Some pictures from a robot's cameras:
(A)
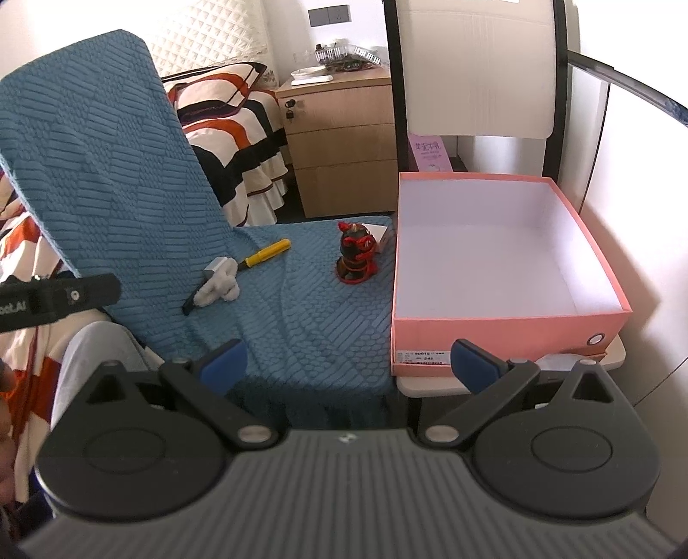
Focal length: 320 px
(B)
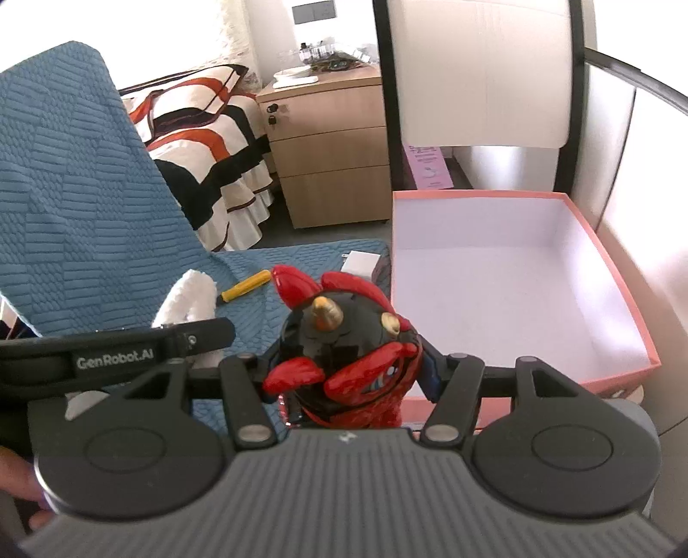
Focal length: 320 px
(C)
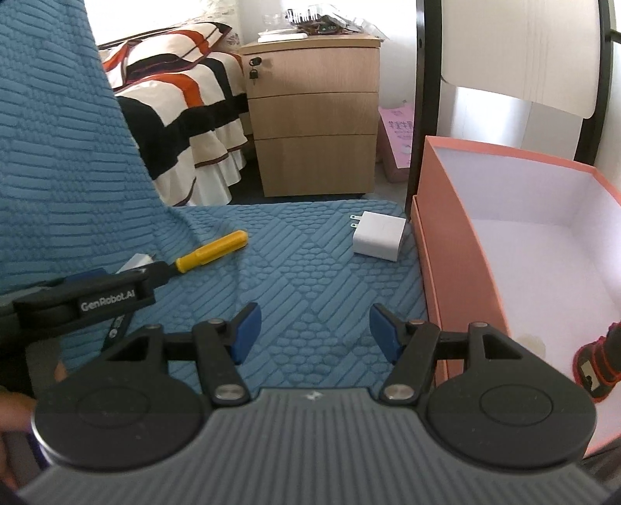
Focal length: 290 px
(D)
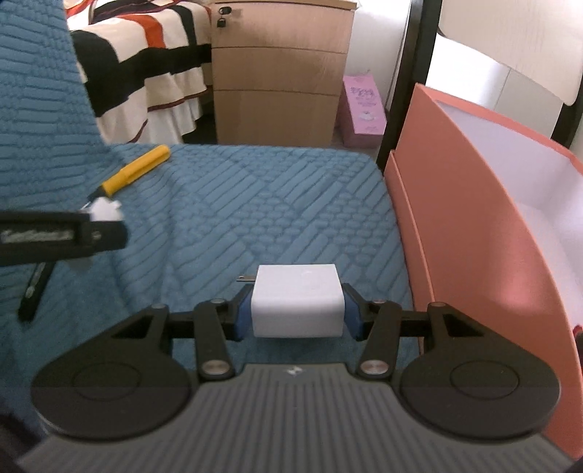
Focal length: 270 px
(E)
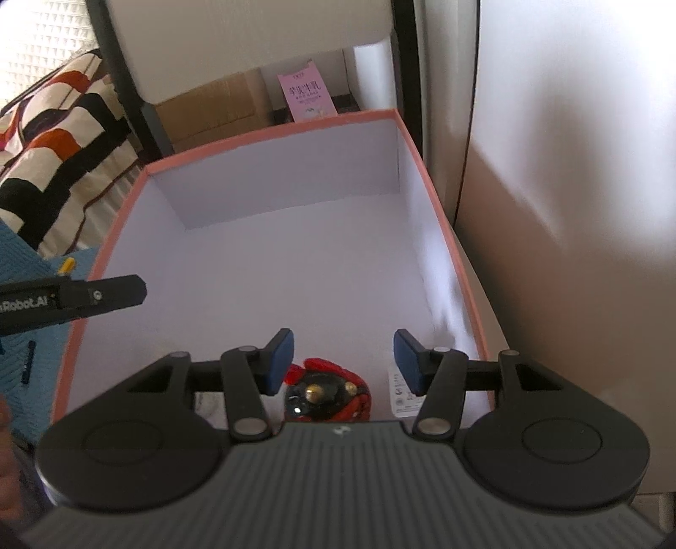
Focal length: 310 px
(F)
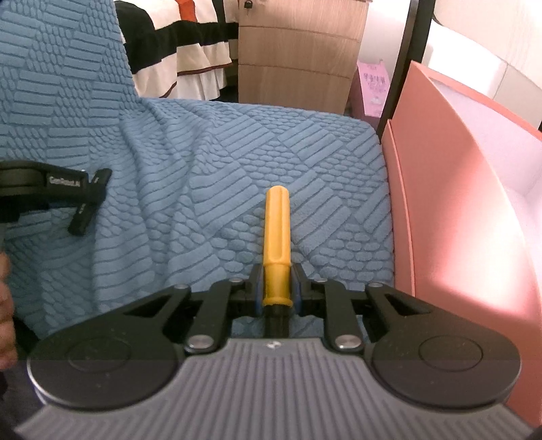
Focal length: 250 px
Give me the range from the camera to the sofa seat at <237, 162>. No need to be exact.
Approximately 10 inches.
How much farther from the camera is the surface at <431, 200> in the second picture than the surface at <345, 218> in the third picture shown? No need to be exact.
4 inches.
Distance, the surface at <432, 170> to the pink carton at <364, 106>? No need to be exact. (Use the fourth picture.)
Approximately 38 inches.
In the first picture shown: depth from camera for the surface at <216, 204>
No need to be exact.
Approximately 26 inches.
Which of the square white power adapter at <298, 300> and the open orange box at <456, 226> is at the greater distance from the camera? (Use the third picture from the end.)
The open orange box.
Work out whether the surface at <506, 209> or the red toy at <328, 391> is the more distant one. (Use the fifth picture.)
The surface at <506, 209>.
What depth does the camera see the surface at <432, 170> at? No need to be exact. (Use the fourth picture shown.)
Approximately 8 inches.
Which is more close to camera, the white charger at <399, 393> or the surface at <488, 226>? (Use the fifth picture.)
The white charger at <399, 393>.
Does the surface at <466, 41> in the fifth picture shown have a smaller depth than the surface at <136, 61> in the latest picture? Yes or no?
Yes.
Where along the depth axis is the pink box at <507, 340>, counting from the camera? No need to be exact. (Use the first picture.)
Approximately 13 inches.
